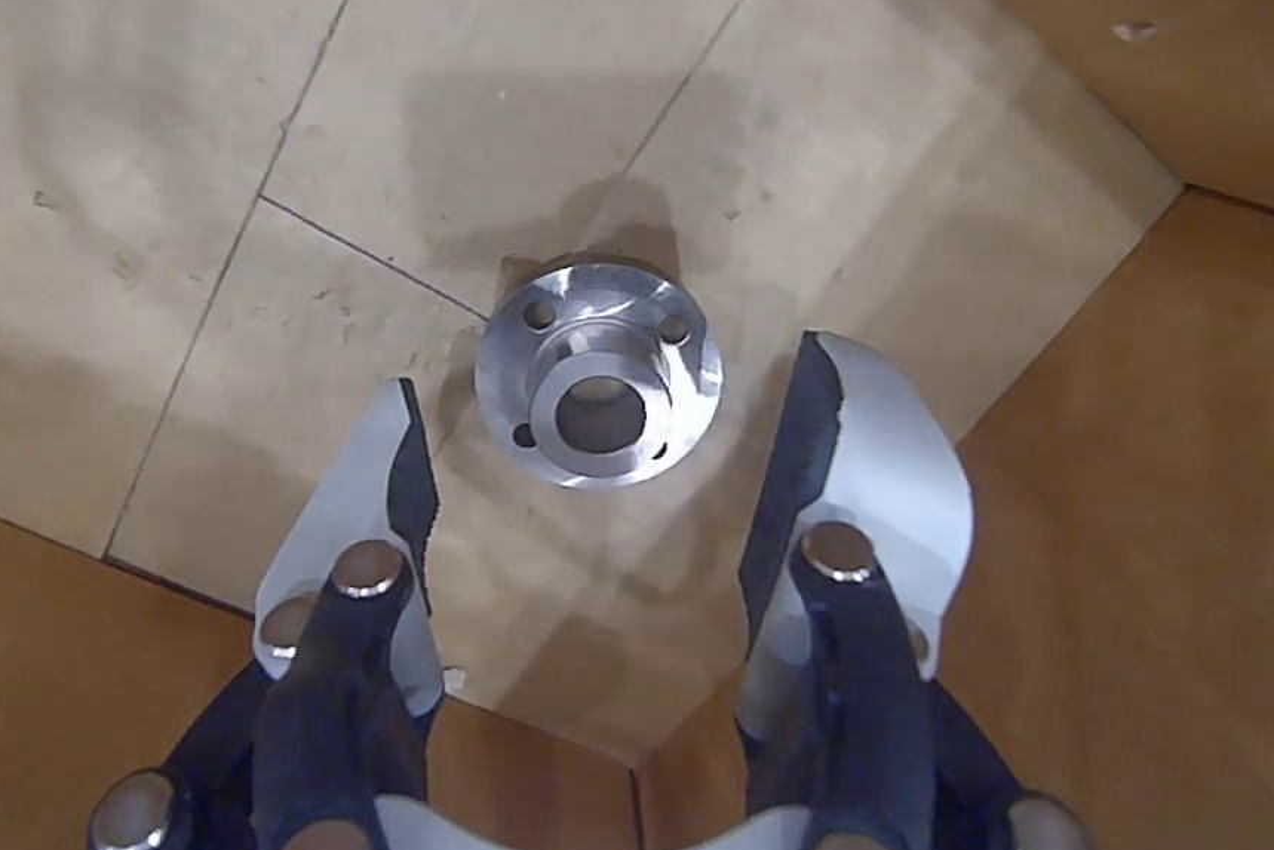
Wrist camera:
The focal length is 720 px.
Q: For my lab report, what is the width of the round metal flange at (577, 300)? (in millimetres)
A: Probably around 54 millimetres.
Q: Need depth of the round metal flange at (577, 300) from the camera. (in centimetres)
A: 14.9 centimetres.
